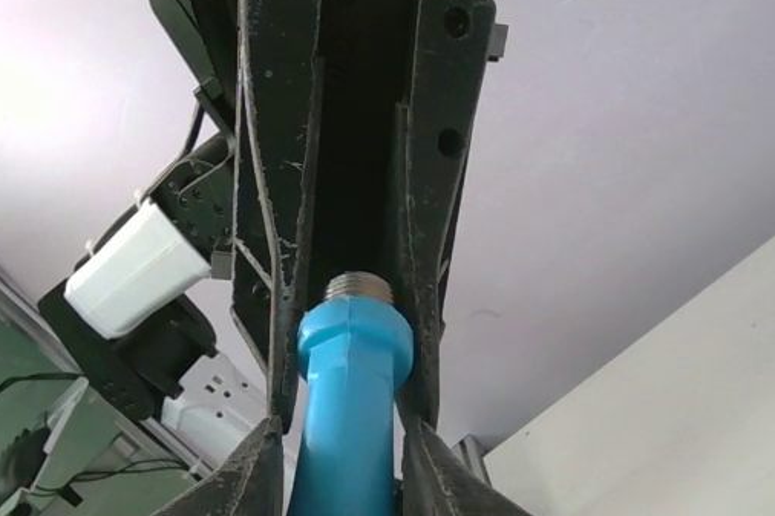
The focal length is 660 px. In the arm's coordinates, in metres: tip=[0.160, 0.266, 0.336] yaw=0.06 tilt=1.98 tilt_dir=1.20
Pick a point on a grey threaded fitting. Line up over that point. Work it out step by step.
Grey threaded fitting: at (353, 284)
Spot straight below the gripper: below the image
Error right in the image ≈ 0.023 m
Error up in the image ≈ 0.018 m
Image right, in the arm's axes = (cos(yaw), sin(yaw)) = (cos(0.06), sin(0.06)) = (0.998, 0.060)
Image up, in the arm's axes = (-sin(yaw), cos(yaw)) = (-0.060, 0.998)
Move = error right × image right + error up × image up = 0.023 × (0.998, 0.060) + 0.018 × (-0.060, 0.998) = (0.022, 0.019) m
New position = tip + move = (0.160, 0.266) + (0.022, 0.019) = (0.182, 0.285) m
Length of the move = √(0.022² + 0.019²) = 0.029 m
Lined up before moving (within 0.02 m)? 0.029 ≥ 0.02, so no
